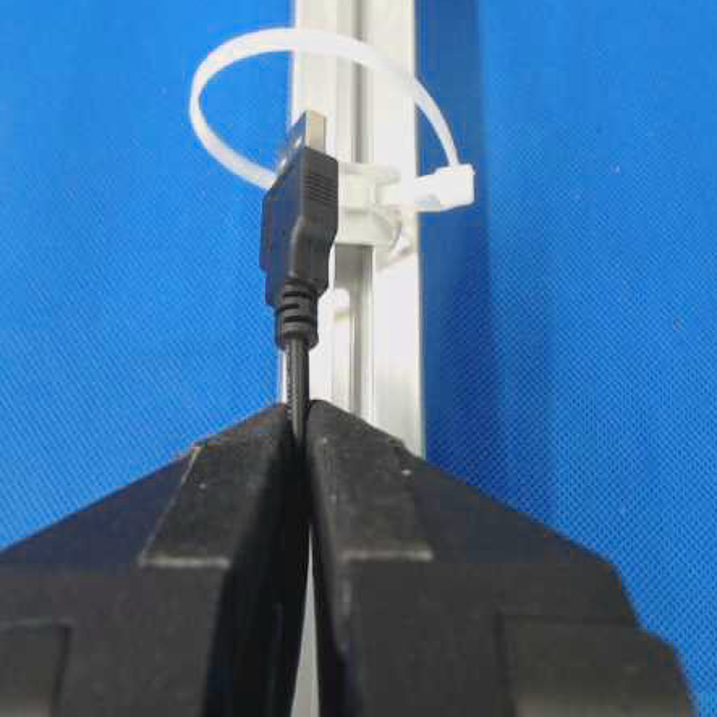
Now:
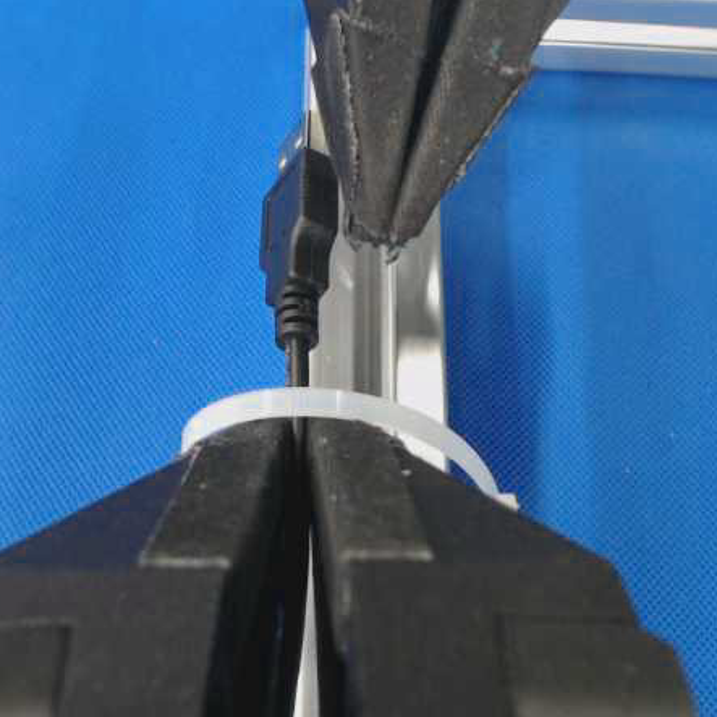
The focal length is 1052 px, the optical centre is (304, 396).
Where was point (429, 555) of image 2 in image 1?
on the gripper
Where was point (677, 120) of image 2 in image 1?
out of view
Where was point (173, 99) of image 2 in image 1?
out of view
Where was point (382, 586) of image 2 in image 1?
on the gripper
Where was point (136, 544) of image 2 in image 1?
on the gripper
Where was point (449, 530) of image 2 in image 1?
on the gripper
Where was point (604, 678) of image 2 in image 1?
on the gripper
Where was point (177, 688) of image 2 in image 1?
on the gripper
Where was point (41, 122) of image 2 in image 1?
out of view
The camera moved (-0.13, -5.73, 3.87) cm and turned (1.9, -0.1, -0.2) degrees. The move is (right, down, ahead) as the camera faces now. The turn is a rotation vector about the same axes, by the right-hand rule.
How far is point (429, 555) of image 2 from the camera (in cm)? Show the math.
Same point in image 1: it moves with the camera, so can't triangulate
Estimated depth ≈ 9.8 cm
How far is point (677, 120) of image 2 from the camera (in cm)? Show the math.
Same point in image 1: out of view, so can't triangulate
Estimated depth ≈ 27.7 cm
